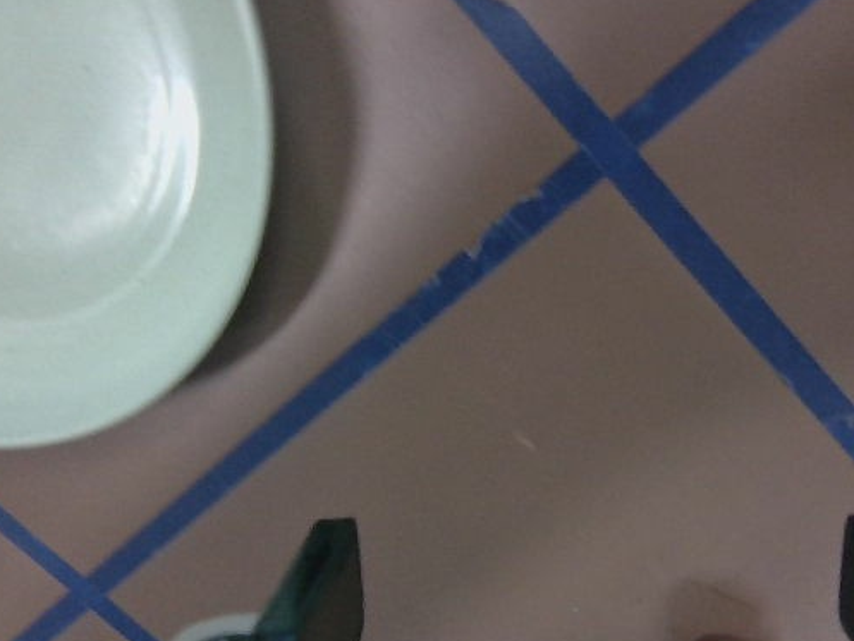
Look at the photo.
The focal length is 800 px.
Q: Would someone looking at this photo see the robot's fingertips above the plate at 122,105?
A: no
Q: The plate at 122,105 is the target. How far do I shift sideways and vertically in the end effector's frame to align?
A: 4.7 in left and 3.5 in up
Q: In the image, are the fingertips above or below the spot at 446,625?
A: above
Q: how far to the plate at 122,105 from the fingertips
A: 6.4 in
